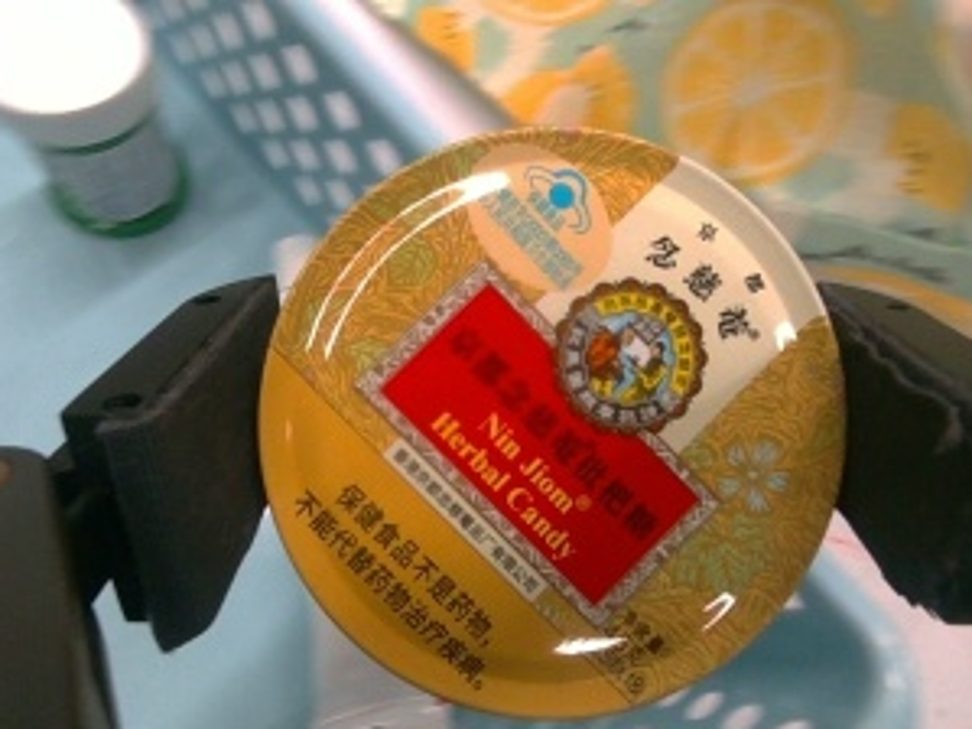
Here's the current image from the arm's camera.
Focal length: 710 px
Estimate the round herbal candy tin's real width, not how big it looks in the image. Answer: Best guess: 6.3 cm.
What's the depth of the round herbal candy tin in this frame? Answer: Depth: 7.6 cm.
